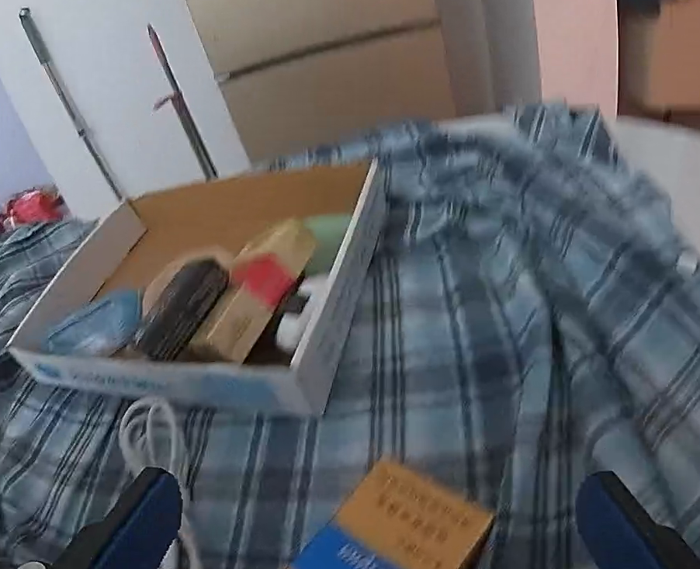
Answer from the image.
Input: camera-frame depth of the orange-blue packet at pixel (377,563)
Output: 0.146 m
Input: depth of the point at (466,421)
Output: 0.204 m
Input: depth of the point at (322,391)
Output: 0.226 m
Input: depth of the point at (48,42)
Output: 1.284 m
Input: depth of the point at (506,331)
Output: 0.235 m
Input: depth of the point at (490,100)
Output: 1.570 m
